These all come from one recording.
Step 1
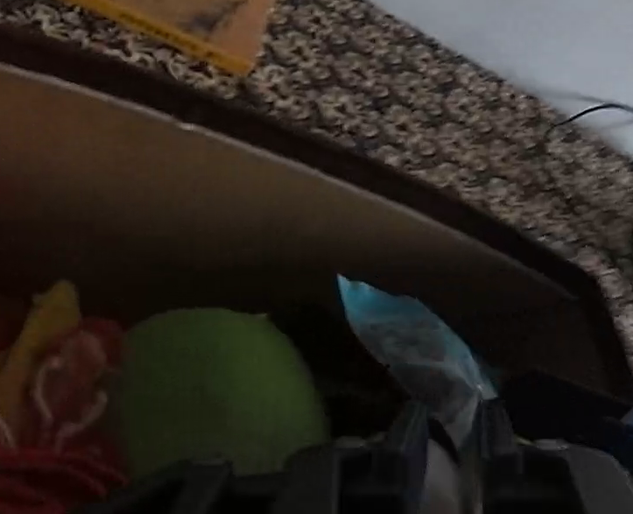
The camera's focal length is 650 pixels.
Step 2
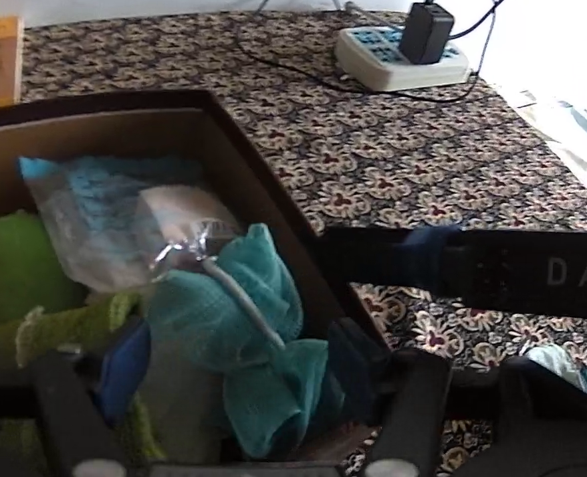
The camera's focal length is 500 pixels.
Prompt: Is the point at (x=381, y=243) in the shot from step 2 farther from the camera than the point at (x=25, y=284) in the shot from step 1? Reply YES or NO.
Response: NO

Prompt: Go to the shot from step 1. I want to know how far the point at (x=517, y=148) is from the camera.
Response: 500mm

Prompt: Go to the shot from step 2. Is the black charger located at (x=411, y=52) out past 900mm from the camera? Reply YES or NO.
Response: NO

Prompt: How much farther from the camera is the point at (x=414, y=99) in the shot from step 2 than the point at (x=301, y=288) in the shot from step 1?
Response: 310mm

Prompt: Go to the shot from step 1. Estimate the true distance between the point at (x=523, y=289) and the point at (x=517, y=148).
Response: 291mm

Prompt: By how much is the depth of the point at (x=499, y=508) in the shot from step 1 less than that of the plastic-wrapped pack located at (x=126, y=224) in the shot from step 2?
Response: 127mm

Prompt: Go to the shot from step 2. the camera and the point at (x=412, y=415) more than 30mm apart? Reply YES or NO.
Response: YES

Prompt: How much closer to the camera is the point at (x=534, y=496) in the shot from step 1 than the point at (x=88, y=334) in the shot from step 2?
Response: 71mm

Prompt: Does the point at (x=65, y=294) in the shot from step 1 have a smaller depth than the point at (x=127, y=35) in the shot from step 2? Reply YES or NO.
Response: YES

